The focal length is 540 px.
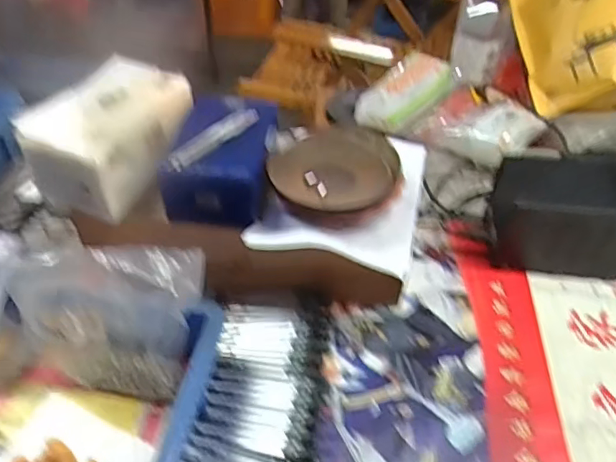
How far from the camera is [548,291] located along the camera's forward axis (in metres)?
0.594

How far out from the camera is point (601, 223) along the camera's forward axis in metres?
0.531

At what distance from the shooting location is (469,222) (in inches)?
26.49

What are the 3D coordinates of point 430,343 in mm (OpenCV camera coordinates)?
(123, 113, 541)

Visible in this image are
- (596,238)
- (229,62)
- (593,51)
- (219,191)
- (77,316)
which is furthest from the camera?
(229,62)

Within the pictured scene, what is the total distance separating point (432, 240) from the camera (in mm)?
648

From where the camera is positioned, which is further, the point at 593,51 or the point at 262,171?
the point at 593,51

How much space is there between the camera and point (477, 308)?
57.1cm

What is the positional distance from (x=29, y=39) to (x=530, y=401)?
149.6 cm

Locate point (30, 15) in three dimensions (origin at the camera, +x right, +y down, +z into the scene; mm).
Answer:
(-734, -570, 1426)

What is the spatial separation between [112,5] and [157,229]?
1.174m

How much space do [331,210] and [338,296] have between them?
127 millimetres

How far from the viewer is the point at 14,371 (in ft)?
1.635

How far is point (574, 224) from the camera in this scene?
553 mm

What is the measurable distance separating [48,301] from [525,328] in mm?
454

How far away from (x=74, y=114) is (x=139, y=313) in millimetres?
195

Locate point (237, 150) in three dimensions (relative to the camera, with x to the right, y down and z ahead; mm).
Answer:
(-67, -77, 515)

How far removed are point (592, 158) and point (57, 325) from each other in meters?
0.694

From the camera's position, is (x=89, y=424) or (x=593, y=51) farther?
(x=593, y=51)

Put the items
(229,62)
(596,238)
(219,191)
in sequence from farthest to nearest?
1. (229,62)
2. (596,238)
3. (219,191)

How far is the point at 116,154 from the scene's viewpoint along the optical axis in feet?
1.617

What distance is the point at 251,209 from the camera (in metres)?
0.498
